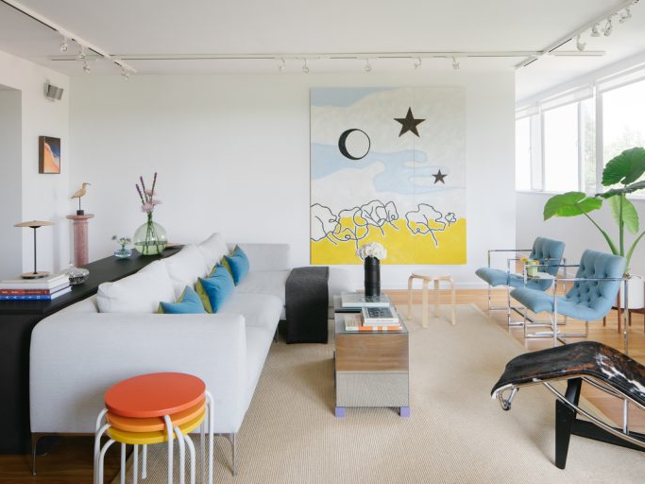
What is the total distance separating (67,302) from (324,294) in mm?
2346

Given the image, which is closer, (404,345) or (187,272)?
(404,345)

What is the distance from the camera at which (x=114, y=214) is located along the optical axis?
24.4 ft

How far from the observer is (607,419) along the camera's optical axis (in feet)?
11.2

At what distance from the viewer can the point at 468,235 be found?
745 cm

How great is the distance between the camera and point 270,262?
610cm

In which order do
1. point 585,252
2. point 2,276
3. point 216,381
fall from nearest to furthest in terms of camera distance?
1. point 216,381
2. point 585,252
3. point 2,276

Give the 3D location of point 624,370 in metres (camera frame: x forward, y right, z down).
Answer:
(2.88, 1.52, 0.65)

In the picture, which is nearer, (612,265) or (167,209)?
(612,265)

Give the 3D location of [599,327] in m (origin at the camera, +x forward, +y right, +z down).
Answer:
(5.61, 2.72, 0.84)

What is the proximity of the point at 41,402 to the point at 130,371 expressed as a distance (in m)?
0.48

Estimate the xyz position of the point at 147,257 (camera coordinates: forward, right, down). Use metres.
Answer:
(5.10, -1.56, 0.14)

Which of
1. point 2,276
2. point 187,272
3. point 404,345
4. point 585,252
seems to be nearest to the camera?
point 404,345

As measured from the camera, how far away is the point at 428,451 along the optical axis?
3.02m

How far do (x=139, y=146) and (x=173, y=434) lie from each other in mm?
5827

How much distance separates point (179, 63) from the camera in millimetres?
6707

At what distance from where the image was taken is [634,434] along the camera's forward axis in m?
2.72

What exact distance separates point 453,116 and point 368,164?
124 cm

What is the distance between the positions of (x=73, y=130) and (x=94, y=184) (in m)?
0.74

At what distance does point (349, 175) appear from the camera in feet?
24.1

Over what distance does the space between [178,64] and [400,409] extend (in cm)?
501

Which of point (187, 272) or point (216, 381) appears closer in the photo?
point (216, 381)

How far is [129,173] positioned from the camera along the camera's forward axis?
7397 millimetres
